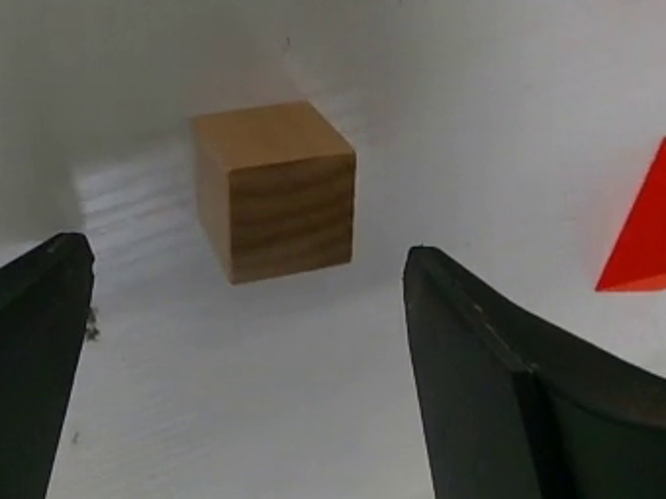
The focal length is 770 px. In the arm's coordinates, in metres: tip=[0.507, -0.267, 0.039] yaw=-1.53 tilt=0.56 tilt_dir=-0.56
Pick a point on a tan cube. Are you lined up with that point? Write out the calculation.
Tan cube: pixel (277, 171)
Where the gripper would land: (243, 255)
Gap right in the image ≈ 0.005 m
Gap up in the image ≈ 0.020 m
Image right, in the arm's axes = (cos(yaw), sin(yaw)) = (cos(-1.53), sin(-1.53)) = (0.041, -0.999)
Image up, in the arm's axes = (-sin(yaw), cos(yaw)) = (0.999, 0.041)
Move = gap right × image right + gap up × image up = 0.005 × (0.041, -0.999) + 0.020 × (0.999, 0.041) = (0.020, -0.004) m
Goal = tip + move = (0.507, -0.267) + (0.020, -0.004) = (0.527, -0.271) m
Distance to move = √(0.020² + (-0.004)²) = 0.02040 m
Lined up (within 0.02 m)? 0.02040 ≥ 0.02, so no
